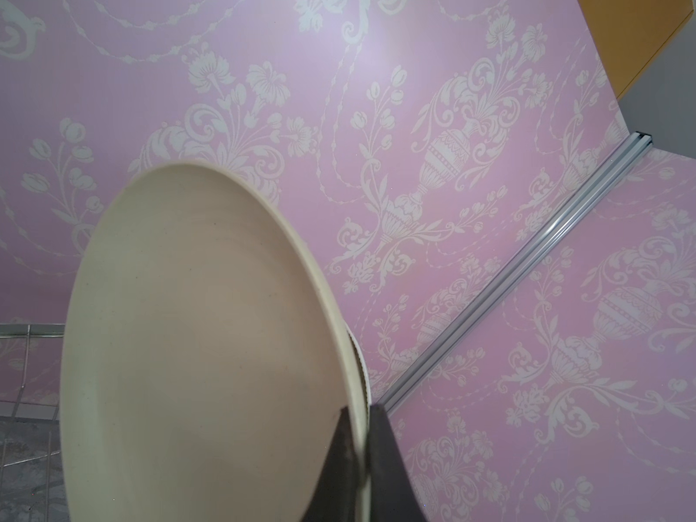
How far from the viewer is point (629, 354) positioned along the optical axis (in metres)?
0.48

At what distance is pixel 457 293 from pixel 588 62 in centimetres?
45.0

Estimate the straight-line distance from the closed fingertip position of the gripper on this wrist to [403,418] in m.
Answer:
0.77

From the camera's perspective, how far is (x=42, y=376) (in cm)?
47.5

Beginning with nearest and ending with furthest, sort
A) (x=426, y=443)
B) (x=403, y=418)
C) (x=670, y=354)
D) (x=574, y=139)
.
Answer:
(x=670, y=354) < (x=574, y=139) < (x=426, y=443) < (x=403, y=418)

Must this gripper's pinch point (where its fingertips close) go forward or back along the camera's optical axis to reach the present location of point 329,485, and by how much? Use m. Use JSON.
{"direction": "back", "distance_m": 0.031}

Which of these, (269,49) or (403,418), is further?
(403,418)

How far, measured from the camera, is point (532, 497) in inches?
20.36

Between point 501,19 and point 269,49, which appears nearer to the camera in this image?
point 269,49

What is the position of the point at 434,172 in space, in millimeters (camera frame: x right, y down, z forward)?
(147, -141, 487)

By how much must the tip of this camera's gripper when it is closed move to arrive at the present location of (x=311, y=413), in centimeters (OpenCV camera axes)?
(-1.8, 0.4, 1.6)

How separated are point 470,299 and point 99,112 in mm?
718

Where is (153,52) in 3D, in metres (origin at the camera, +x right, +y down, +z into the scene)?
(-0.207, -0.208, 0.316)

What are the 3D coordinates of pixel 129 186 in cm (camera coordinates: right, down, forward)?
(-10.5, -3.3, 14.4)

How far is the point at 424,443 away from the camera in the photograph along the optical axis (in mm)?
711

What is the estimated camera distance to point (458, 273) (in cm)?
63.5

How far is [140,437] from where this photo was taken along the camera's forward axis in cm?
16.5

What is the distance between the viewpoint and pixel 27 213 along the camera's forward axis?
361 mm

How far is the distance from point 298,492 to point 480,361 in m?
0.66

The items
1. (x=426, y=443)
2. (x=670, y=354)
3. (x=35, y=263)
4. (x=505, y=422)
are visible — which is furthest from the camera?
(x=426, y=443)

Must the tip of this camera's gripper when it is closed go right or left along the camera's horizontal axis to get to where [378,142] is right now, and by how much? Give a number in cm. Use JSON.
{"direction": "right", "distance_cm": 4.2}

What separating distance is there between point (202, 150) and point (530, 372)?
68.5cm

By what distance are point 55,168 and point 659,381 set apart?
87.4 centimetres

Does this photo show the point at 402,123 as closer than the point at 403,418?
Yes

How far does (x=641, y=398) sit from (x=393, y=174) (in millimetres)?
520

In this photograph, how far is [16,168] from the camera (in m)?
0.34

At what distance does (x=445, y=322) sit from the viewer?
71.5cm
